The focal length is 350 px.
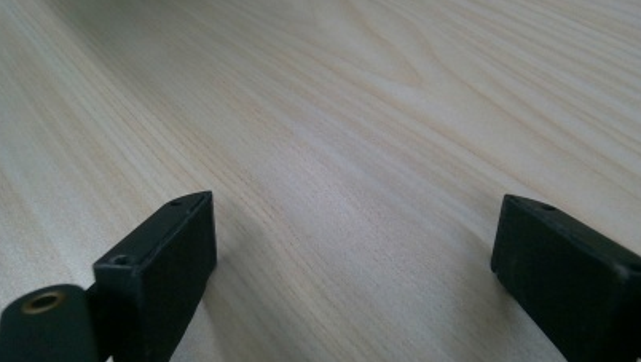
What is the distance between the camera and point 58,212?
0.368ft

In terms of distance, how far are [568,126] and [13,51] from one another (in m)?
0.227

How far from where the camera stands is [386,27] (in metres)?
0.153

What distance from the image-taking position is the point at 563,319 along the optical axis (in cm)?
6.7

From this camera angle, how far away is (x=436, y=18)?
0.512 feet

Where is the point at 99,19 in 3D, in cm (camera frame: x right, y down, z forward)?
(-10.1, -7.4, 15.7)

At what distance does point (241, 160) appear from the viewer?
0.398 feet

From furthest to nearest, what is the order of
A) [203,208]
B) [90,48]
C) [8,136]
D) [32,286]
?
[90,48], [8,136], [32,286], [203,208]

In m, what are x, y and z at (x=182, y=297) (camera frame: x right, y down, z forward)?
(-0.028, 0.024, 0.071)

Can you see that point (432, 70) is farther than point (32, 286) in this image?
Yes

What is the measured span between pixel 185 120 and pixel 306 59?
0.179ft

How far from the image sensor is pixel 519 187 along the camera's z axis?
11.5 centimetres

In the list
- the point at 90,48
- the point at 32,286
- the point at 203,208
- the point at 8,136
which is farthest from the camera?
the point at 90,48

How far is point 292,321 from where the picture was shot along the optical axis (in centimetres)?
9.6

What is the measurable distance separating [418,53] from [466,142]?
0.047 metres

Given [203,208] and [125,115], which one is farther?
[125,115]

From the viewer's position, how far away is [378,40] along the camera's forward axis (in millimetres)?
149

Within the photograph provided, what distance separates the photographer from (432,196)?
0.114 m

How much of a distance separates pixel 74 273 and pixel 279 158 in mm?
72

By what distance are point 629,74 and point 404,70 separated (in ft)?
0.296

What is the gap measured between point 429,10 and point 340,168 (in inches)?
3.71

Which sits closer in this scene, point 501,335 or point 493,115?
point 501,335

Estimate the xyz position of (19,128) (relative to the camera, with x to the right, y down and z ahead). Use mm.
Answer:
(-113, -20, 128)
